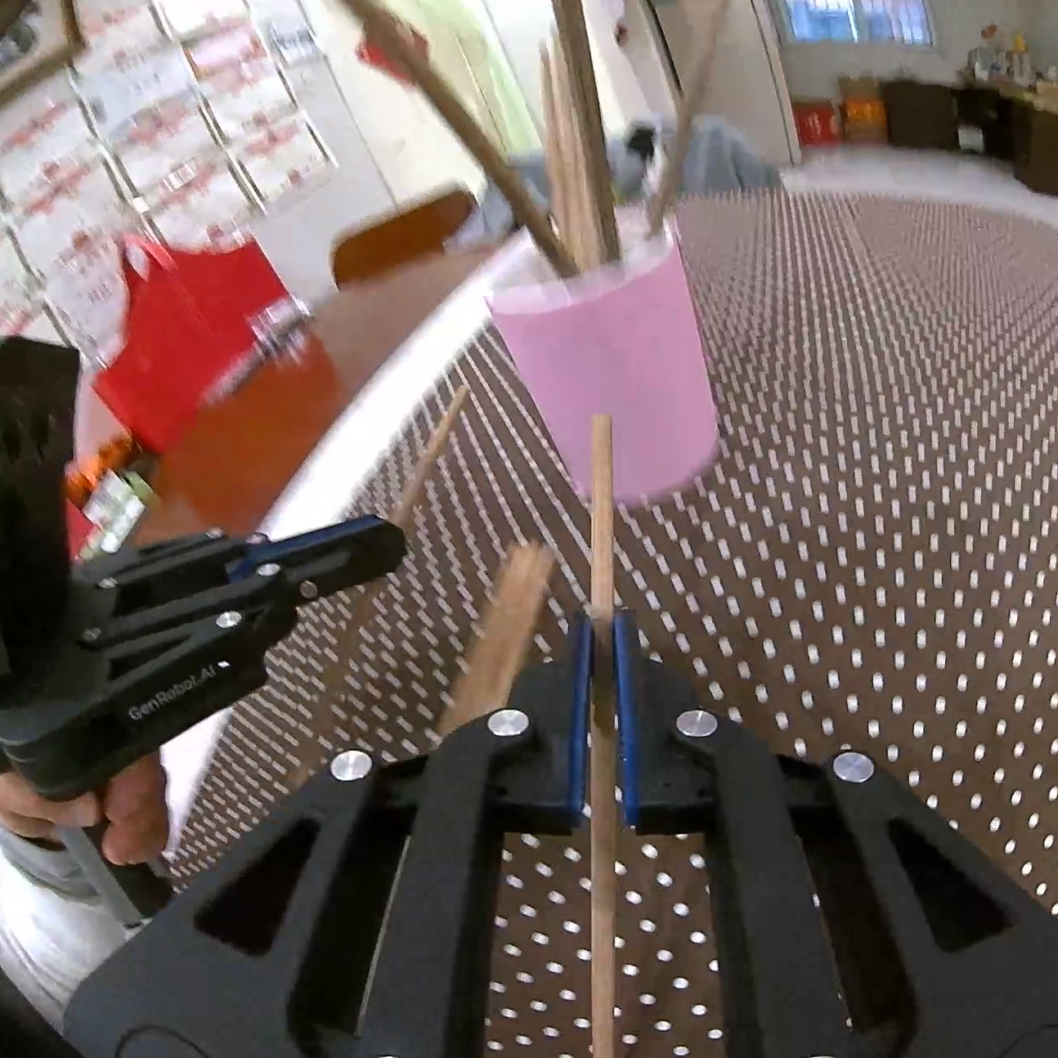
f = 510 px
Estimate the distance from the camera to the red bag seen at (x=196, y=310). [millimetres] 691
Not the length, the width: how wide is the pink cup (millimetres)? 78
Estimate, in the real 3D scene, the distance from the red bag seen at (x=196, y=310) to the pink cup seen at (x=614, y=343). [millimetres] 974
